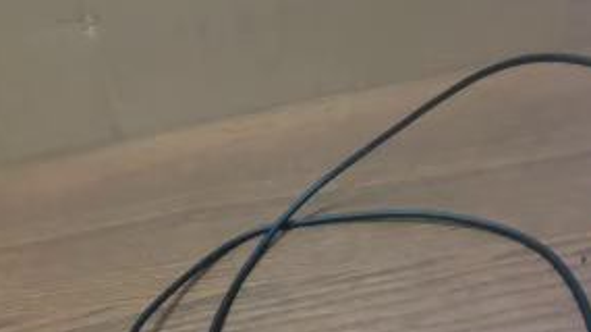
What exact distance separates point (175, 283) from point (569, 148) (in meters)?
0.272

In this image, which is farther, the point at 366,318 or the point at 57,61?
the point at 57,61

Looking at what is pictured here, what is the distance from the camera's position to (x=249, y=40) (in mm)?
607

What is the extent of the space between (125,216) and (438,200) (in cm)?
22.6

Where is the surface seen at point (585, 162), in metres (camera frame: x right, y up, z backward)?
(0.177, 0.002, -0.468)

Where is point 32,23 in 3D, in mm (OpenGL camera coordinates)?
(-242, 132, -586)

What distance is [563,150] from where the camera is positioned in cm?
48.4

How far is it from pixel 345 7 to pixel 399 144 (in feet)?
0.465

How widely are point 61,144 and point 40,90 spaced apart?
0.059 m

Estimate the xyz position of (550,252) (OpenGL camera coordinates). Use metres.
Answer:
(0.133, -0.046, -0.398)

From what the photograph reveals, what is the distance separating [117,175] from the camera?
22.67 inches

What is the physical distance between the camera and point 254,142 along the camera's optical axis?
58.3 cm

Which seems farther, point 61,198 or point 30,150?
point 30,150

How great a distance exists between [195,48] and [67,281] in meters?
0.256

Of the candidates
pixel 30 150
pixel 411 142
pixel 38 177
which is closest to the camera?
pixel 411 142

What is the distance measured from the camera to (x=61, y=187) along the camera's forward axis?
1.888 ft

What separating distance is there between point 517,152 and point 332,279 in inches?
6.65

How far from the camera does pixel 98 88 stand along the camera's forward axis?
0.618 meters

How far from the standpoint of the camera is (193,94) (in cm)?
62.7

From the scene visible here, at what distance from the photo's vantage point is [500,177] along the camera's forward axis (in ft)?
1.542

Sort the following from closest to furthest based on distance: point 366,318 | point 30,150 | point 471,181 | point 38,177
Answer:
point 366,318
point 471,181
point 38,177
point 30,150

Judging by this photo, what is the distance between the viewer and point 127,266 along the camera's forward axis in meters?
0.450

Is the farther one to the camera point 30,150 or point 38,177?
point 30,150
